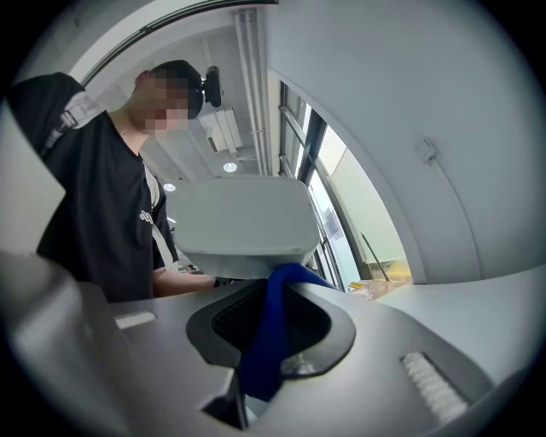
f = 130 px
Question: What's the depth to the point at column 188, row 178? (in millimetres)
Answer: 4759 mm, roughly.

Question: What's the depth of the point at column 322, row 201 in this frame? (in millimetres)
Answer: Approximately 2094 mm.

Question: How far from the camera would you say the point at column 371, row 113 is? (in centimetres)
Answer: It's about 50.6 cm away.

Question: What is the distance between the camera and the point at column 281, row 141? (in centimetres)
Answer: About 369.5 cm from the camera.

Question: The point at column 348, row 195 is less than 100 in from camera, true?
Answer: Yep

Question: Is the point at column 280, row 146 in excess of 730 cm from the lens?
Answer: Nope

